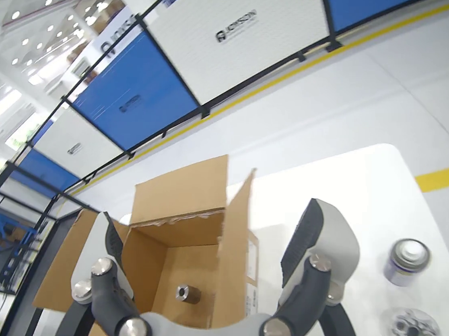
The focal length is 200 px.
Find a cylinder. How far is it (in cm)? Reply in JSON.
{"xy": [188, 294], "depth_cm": 42.4}
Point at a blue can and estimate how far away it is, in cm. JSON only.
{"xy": [408, 261], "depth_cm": 22.6}
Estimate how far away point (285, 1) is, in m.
1.582
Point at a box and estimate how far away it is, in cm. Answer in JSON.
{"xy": [180, 206], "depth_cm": 43.0}
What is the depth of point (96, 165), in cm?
331.2
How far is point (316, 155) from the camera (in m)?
1.307
